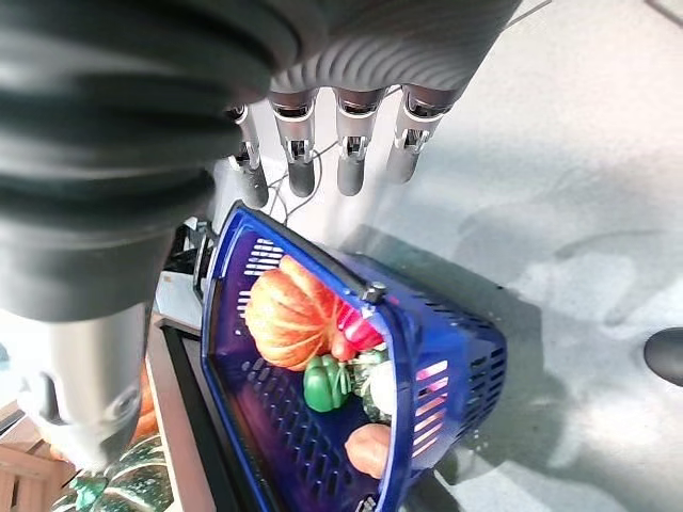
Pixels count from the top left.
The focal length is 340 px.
| the point at (591, 396) or the point at (187, 355) farther away | The point at (187, 355) |
| straight-line distance the point at (296, 483) to the point at (187, 355) | 34 centimeters |
| direct distance the point at (661, 130)–the point at (598, 254) | 17 centimeters |
| the point at (616, 306) z-depth | 48 centimeters |
| the point at (333, 473) depth value | 47 centimeters |
| the point at (296, 483) z distance from camera | 45 centimeters |
